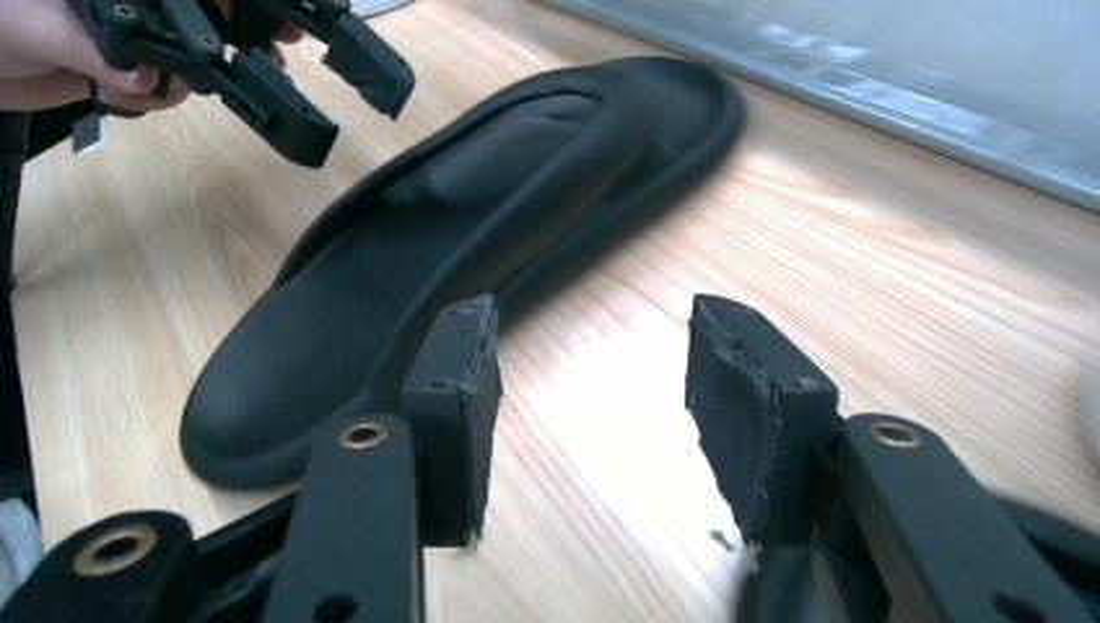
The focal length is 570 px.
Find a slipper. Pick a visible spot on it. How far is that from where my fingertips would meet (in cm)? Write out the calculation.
Where the fingertips would meet: pixel (593, 343), depth: about 11.2 cm
Slipper: pixel (533, 198), depth: about 20.4 cm
Ahead = object depth - fingertip depth = 20.4 - 11.2 = 9.2 cm
Right of the fingertips: about -1.4 cm
Down from the fingertips: about -4.7 cm
Total distance = sqrt(ahead^2 + right^2 + down^2) = sqrt(9.2^2 + (-1.4)^2 + (-4.7)^2) = 10.4 cm
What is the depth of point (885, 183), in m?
0.24
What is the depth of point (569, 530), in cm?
18.8
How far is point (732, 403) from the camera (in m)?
0.08
